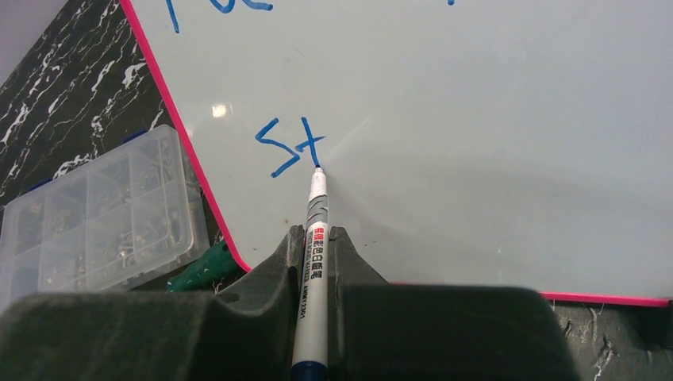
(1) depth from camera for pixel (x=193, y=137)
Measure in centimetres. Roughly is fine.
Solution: roughly 21 centimetres
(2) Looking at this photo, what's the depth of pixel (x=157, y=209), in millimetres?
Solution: roughly 302 millimetres
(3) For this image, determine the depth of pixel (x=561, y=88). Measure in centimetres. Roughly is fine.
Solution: roughly 15 centimetres
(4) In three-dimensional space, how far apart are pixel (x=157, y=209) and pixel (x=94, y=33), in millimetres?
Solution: roughly 395 millimetres
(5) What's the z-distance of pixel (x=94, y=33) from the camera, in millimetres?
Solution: roughly 516 millimetres
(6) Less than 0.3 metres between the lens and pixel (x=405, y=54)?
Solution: yes
